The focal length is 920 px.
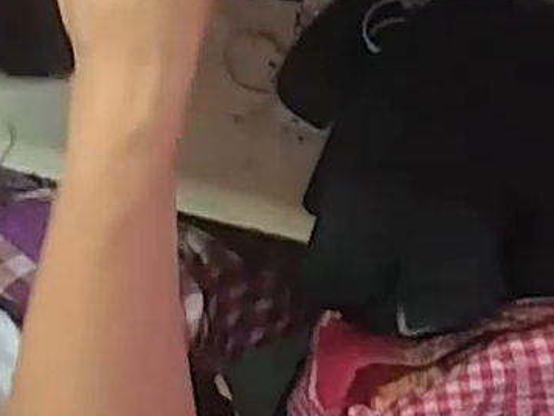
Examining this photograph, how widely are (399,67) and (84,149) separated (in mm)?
273

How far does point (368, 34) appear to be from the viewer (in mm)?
551

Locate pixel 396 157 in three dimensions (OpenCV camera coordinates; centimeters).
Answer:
(7.1, -3.0, 54.2)

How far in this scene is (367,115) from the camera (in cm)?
55.0

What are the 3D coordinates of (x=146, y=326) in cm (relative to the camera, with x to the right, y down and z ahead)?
(-4.5, 4.0, 32.0)

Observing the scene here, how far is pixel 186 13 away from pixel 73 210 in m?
0.078

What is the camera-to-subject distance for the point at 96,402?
31.2 centimetres

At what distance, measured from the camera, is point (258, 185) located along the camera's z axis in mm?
583

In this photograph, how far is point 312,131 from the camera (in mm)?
573

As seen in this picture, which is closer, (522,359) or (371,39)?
(522,359)

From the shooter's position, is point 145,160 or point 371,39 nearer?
point 145,160

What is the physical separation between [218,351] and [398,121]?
7.87 inches

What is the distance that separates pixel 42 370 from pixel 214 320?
0.959 ft

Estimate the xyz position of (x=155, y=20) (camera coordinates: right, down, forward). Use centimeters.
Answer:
(-4.1, -6.3, 30.9)

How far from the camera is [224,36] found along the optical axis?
1.858 ft

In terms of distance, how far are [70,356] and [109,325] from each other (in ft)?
0.053

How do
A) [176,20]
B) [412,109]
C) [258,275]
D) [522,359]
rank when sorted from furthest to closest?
[258,275], [412,109], [522,359], [176,20]

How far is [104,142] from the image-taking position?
314 mm

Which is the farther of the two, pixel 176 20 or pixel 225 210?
pixel 225 210

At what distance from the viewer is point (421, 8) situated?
1.773 feet

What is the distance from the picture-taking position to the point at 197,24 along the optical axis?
0.316m

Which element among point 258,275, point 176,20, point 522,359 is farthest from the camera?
point 258,275

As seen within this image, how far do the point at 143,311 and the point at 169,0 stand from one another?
0.348 feet
